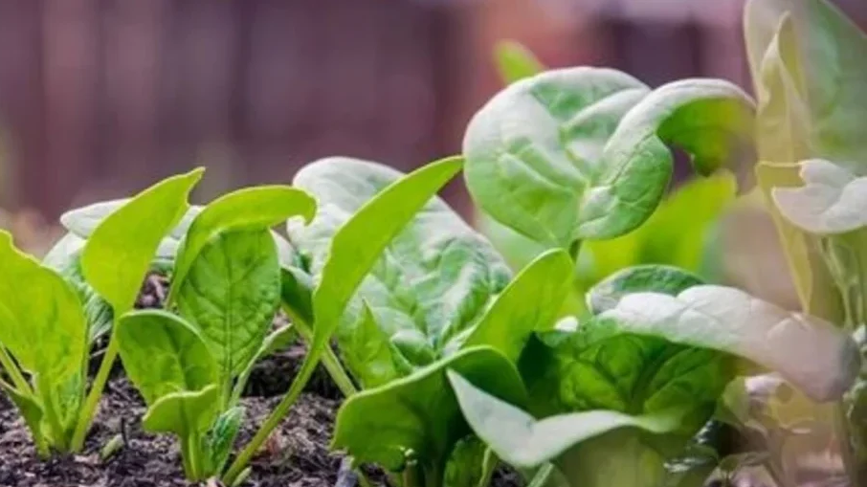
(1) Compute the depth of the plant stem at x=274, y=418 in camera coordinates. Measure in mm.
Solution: 522
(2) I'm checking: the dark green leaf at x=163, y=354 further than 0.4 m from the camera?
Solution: yes
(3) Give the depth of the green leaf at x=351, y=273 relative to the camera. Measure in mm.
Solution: 502
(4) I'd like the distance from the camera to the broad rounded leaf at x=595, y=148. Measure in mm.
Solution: 553
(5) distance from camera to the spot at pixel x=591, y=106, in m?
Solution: 0.56
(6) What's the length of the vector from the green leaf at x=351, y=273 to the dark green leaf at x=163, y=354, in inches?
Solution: 2
